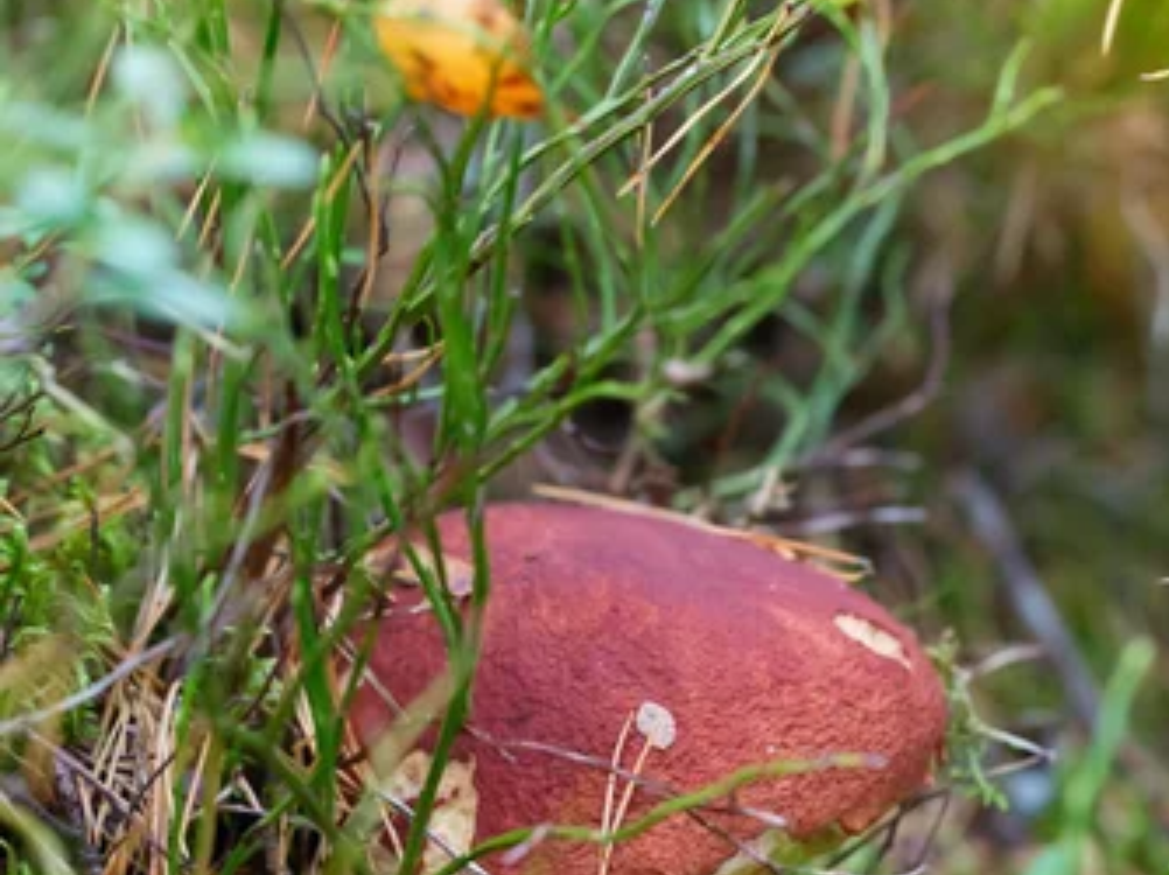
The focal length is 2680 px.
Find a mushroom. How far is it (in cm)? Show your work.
Location: (621, 740)
Endpoints: (390, 838), (894, 621)
Apparent size = √((894 - 390)² + (838 - 621)²) = 549 px
Physical size ≈ 9.7 cm
Distance from the camera = focal length · physical size / apparent size = 2680 · 9.7 / 549 = 47.4 cm
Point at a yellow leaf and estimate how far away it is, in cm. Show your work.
Location: (460, 50)
Endpoints: (386, 1), (540, 103)
Apparent size = √((540 - 386)² + (103 - 1)²) = 185 px
Physical size ≈ 2.6 cm
Distance from the camera = focal length · physical size / apparent size = 2680 · 2.6 / 185 = 37.7 cm
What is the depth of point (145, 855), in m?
0.470
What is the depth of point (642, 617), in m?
0.479
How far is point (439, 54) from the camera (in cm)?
38.0
